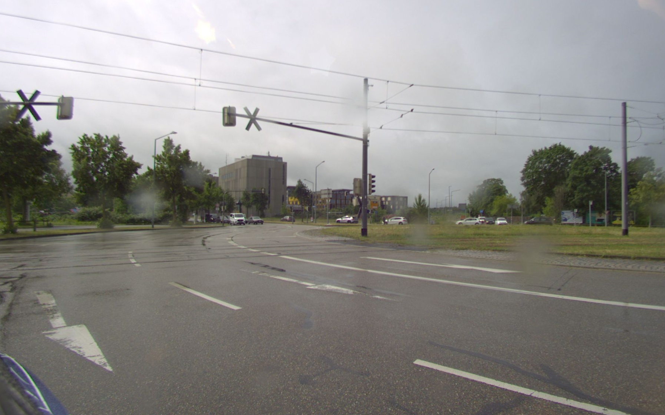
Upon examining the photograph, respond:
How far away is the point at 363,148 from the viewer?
20446 millimetres

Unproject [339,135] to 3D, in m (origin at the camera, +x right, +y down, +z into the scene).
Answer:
(0.35, -3.78, 19.93)

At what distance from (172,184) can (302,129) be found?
3075 cm

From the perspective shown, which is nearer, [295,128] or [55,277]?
[55,277]

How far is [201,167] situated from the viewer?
4670 centimetres

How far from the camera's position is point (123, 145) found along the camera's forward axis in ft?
116

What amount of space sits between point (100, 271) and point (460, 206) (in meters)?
73.3

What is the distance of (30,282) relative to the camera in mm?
7983

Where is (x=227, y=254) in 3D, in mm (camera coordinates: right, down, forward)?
(-3899, 1670, 13631)

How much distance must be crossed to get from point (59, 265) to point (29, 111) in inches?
315

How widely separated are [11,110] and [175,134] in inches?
619

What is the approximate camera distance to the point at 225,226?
6153 centimetres

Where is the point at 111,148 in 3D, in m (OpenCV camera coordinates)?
(-21.19, -5.54, 35.00)

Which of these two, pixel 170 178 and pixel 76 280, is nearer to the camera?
pixel 76 280

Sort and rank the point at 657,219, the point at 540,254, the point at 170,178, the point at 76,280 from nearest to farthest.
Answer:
the point at 76,280, the point at 540,254, the point at 170,178, the point at 657,219

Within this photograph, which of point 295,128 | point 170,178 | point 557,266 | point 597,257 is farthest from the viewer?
point 170,178

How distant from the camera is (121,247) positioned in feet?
55.1

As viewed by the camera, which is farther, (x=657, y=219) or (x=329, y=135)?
(x=657, y=219)

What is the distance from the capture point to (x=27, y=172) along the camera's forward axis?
1044 inches

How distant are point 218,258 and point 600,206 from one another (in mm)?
82676

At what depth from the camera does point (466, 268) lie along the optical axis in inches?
380

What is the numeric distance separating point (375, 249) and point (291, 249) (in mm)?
3444

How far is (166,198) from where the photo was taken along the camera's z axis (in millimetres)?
42039
